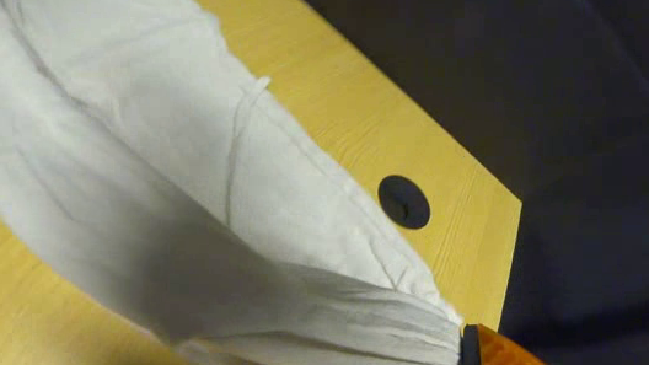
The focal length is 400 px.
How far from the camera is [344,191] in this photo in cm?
34.4

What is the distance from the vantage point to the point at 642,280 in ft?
1.44

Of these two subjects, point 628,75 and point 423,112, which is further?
point 423,112

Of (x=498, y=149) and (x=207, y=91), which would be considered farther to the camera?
(x=498, y=149)

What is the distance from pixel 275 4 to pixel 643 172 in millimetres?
549

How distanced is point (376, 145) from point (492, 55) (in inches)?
7.12

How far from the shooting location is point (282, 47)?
1.435ft

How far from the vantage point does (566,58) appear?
0.35 meters

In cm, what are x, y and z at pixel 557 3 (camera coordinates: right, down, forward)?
(22.6, -21.2, 31.1)

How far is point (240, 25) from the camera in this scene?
16.63 inches

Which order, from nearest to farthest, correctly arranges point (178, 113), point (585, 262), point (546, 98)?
point (178, 113)
point (546, 98)
point (585, 262)

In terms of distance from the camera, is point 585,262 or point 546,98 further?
point 585,262

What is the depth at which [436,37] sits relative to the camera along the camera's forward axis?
42.4cm

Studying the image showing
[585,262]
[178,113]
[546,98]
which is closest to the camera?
[178,113]

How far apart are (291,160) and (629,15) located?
0.37 m

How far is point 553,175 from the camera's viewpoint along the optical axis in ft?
1.58

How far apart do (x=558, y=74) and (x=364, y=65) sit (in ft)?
0.82

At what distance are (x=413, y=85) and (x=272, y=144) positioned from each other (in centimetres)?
25.4

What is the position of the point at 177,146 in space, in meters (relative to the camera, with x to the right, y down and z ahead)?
(-0.121, -0.029, 0.302)

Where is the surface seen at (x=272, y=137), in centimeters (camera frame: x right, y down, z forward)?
(-4.7, -4.3, 34.0)

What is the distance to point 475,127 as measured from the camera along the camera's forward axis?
1.631 feet

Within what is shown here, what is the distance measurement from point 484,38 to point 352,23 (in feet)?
0.58

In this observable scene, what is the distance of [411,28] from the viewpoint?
0.43 meters
